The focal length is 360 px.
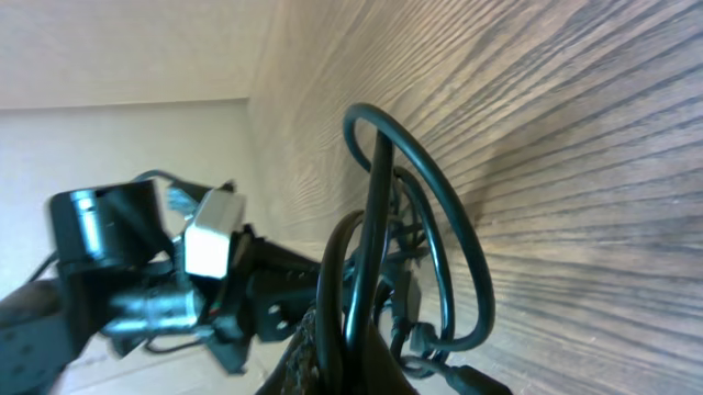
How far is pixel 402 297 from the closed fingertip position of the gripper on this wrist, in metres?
0.18

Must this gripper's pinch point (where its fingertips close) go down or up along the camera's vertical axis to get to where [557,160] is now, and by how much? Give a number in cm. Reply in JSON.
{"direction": "up", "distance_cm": 5.2}

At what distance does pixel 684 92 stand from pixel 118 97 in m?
0.91

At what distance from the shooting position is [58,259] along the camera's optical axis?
26.5 centimetres

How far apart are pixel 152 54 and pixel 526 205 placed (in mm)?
671

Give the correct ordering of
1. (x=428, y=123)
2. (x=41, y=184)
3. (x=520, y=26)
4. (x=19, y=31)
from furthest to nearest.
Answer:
(x=41, y=184)
(x=19, y=31)
(x=428, y=123)
(x=520, y=26)

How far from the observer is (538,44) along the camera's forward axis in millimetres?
169

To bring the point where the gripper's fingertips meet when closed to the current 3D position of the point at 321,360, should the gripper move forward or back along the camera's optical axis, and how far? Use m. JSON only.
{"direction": "back", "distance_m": 0.023}

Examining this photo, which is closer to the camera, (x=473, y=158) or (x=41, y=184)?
(x=473, y=158)

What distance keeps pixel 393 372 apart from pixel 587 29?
0.16 metres

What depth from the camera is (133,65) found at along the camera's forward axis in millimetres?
647

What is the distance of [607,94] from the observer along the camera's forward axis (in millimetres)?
146

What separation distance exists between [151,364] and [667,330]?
0.94 metres

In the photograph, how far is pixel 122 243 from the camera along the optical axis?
0.876 feet

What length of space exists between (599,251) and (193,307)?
250 millimetres

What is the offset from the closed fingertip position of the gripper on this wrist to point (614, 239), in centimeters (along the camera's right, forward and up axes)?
(11.6, 5.9, 1.6)

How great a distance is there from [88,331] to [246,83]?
0.68 metres

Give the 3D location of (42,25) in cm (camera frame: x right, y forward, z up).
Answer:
(-43.3, 50.0, 24.0)

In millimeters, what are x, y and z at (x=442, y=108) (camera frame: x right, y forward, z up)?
(64, 242, 59)

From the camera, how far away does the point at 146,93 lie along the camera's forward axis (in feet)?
2.55

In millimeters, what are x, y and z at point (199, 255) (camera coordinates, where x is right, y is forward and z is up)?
(-91, 217, -36)

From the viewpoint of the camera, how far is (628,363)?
0.521 ft

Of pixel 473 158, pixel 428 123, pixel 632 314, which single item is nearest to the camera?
pixel 632 314

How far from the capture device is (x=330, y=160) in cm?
46.1

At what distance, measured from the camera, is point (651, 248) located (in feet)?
0.46

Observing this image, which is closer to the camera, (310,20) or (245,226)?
(245,226)

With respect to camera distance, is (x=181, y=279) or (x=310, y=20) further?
(x=310, y=20)
